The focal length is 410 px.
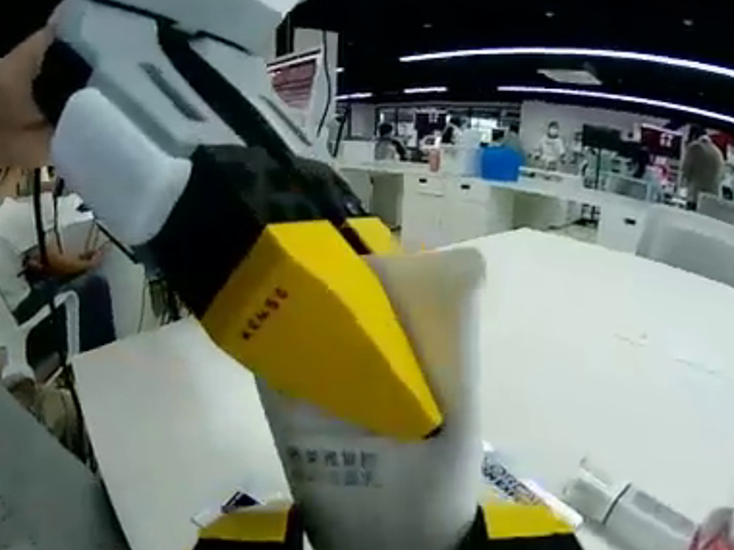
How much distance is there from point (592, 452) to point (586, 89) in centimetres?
566.0

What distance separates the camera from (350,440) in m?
0.076

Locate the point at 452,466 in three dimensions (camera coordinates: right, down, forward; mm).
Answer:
(18, 40, 77)

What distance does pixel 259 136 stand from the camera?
0.108 meters

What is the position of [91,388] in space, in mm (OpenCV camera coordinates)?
(-299, 113, 354)

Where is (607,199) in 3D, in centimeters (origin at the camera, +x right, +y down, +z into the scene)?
(143.9, -49.4, 213.5)

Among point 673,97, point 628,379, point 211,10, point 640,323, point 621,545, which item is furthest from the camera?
point 673,97

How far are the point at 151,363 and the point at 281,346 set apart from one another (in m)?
0.423

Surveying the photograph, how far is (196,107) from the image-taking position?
0.244 feet

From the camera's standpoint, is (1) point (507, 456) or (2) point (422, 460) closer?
(2) point (422, 460)

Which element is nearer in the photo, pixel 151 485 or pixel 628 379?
pixel 151 485

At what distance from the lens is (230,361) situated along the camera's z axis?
0.419 m

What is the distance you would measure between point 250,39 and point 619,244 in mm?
2310

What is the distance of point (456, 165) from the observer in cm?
283.8

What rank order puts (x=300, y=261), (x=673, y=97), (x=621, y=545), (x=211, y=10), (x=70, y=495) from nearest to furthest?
(x=300, y=261), (x=211, y=10), (x=621, y=545), (x=70, y=495), (x=673, y=97)

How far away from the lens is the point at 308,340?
6.5 cm

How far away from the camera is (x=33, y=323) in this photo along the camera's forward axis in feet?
3.191

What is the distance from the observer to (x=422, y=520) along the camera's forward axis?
0.248 feet

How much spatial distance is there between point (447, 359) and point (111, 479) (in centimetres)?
30.4

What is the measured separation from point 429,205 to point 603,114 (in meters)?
3.363

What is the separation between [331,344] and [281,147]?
0.064 metres

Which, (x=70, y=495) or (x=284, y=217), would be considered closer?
(x=284, y=217)

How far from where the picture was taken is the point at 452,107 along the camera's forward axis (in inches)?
213.67
